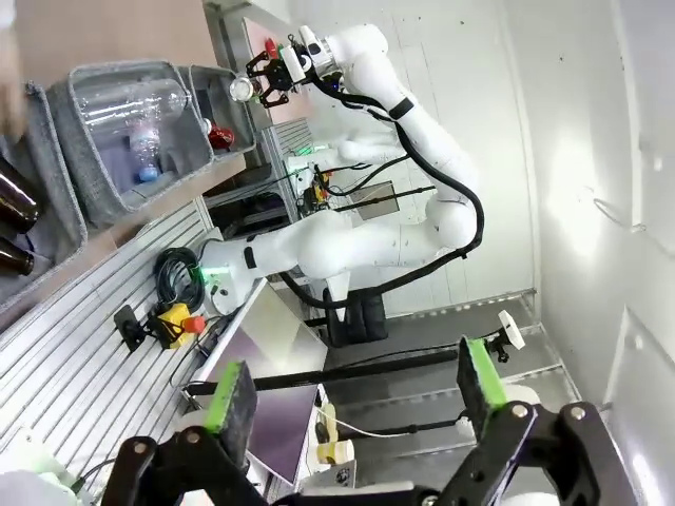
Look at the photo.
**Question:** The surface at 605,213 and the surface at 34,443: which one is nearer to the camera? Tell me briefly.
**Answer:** The surface at 34,443 is closest.

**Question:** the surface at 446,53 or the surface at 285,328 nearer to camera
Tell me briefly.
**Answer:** The surface at 285,328 is closer.

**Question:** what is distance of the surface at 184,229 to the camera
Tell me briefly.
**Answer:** The surface at 184,229 sits about 0.96 m away.

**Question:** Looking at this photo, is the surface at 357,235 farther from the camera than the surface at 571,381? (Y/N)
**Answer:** N

